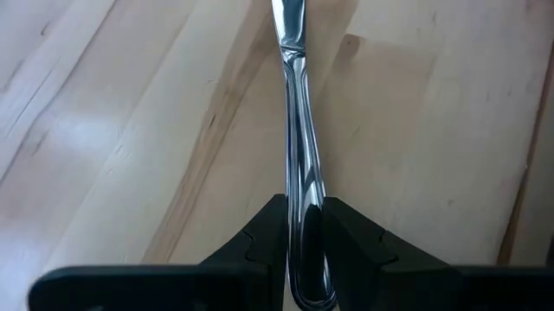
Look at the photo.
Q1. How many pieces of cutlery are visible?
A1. One

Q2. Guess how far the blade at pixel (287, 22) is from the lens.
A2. 7.6 centimeters.

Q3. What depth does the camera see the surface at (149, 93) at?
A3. 8.2 centimeters.

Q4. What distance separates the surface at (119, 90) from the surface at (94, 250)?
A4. 4.7 centimeters.

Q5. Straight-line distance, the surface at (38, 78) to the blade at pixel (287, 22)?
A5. 8.5 centimeters.

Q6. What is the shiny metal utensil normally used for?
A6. Cutting or spreading food

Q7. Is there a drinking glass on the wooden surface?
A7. No, there isn't

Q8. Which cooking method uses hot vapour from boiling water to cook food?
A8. Steaming

